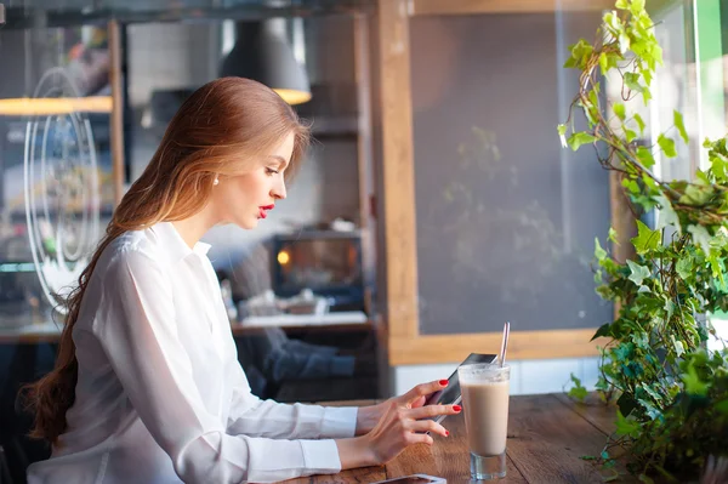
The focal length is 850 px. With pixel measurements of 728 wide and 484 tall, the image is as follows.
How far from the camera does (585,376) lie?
3172 mm

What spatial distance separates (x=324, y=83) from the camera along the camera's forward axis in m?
4.90

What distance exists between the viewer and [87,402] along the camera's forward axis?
1.63m

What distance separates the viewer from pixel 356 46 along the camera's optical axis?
4754mm

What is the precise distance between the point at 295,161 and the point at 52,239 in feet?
5.43

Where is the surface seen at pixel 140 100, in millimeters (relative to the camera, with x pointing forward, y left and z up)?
(5402, 1430, 907)

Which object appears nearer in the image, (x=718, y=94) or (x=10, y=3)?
(x=718, y=94)

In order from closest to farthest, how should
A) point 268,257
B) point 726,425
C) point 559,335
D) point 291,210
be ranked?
1. point 726,425
2. point 559,335
3. point 268,257
4. point 291,210

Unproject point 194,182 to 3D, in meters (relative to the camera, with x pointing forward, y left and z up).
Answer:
(1.75, 0.35, 0.12)

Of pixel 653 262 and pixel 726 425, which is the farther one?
pixel 653 262

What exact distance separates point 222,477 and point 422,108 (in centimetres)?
204

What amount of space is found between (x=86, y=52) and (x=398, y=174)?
1.70 meters

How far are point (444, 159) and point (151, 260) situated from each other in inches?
72.6

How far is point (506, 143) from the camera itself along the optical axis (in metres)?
3.20

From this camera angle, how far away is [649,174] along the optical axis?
126 centimetres

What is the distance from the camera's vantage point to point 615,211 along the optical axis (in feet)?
10.5

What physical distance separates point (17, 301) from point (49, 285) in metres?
0.13

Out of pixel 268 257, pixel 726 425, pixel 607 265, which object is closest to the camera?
pixel 726 425

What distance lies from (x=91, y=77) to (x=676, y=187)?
3252 mm

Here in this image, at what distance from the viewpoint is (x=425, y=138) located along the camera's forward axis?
3199 millimetres

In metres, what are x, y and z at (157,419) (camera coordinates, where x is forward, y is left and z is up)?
(1.43, 0.35, -0.30)

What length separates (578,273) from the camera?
10.5 feet

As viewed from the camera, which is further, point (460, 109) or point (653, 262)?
point (460, 109)
